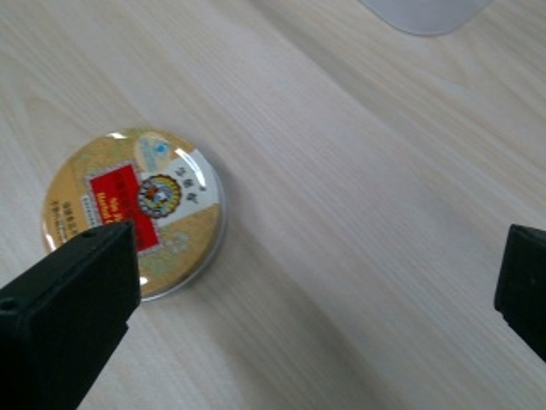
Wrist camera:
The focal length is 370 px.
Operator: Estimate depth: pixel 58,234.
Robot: 14.0 centimetres
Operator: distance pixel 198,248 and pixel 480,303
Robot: 11.7 centimetres
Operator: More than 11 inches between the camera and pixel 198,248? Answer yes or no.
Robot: no
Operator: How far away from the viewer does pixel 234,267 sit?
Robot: 15.9 centimetres
